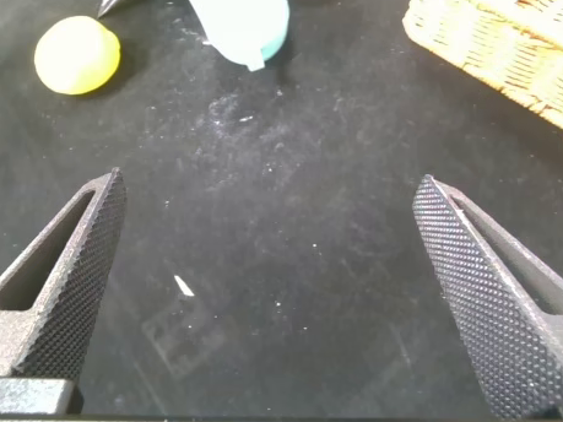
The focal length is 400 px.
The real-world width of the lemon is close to 7.9 cm.
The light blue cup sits 30.3 cm from the camera.
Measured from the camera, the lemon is 37.3 cm away.
